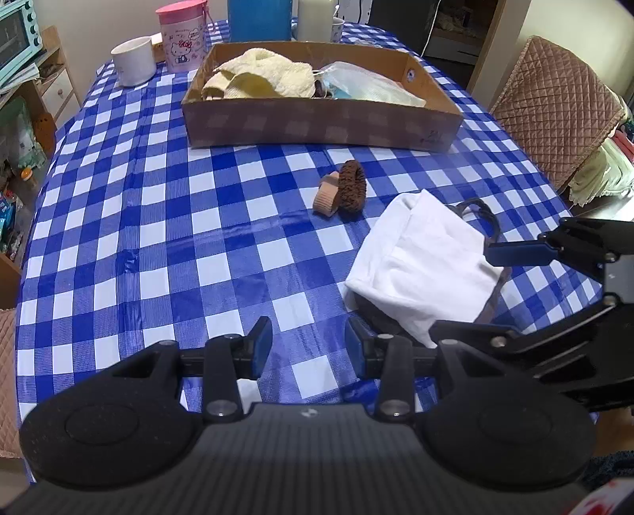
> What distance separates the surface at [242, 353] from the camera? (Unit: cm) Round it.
Looks like 9 centimetres.
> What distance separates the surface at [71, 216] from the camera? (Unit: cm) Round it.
Looks like 27 centimetres.
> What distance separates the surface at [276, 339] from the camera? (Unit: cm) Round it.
Looks like 22 centimetres.
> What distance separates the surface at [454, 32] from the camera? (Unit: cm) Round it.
Looks like 229 centimetres.
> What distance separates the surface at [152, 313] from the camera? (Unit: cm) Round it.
Looks like 22 centimetres.
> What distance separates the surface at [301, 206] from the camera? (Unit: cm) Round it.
Looks like 29 centimetres.
